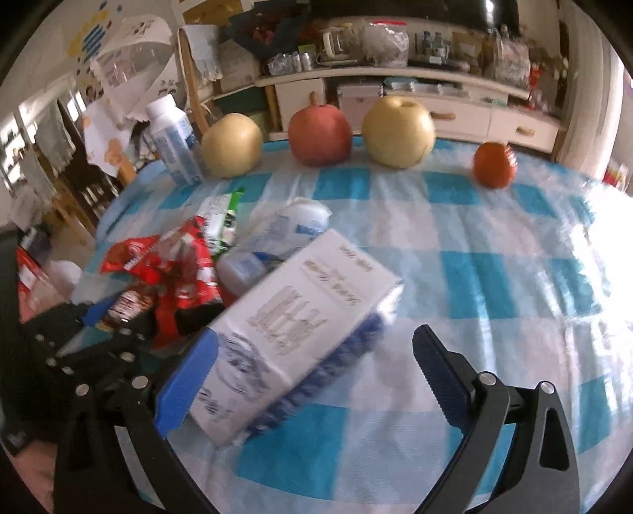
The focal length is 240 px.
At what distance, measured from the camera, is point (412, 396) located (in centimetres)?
11.1

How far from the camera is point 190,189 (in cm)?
29.0

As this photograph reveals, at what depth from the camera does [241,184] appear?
27.0 cm

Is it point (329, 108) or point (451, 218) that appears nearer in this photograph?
point (451, 218)

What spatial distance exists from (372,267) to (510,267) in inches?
4.80

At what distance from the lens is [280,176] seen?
26.4cm

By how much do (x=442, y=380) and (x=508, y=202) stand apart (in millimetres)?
215

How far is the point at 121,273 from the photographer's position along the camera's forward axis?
8.29 inches

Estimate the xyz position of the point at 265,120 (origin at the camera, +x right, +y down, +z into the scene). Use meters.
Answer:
(-0.307, -0.812, 1.212)

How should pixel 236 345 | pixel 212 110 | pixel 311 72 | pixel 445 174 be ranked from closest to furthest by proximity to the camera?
pixel 236 345 < pixel 445 174 < pixel 311 72 < pixel 212 110

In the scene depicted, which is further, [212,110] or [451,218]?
[212,110]

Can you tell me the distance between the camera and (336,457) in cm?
9.6

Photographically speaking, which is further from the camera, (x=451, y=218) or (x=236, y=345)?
(x=451, y=218)

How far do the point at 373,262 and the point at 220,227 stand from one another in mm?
133

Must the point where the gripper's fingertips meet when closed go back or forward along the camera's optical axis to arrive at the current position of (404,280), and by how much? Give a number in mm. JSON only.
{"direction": "forward", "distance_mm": 29}

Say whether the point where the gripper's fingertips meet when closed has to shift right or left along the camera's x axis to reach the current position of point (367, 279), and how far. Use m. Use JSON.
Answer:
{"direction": "right", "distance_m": 0.024}

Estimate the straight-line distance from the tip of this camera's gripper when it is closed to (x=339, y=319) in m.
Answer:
0.019

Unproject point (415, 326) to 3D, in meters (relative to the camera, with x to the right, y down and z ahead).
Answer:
(0.059, 0.039, 0.136)

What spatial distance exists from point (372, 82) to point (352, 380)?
1.270 meters

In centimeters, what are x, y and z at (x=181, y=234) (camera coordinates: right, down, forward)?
(-10.4, -2.1, 16.3)

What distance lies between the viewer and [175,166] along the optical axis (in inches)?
10.57

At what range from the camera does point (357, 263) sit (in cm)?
13.0

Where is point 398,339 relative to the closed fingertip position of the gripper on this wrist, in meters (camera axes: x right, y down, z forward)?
(0.046, 0.009, 0.004)

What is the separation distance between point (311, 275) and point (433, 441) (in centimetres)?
11.5

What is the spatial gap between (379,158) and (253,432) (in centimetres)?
26.1

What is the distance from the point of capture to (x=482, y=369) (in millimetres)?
109

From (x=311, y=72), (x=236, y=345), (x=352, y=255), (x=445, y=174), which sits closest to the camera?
(x=236, y=345)
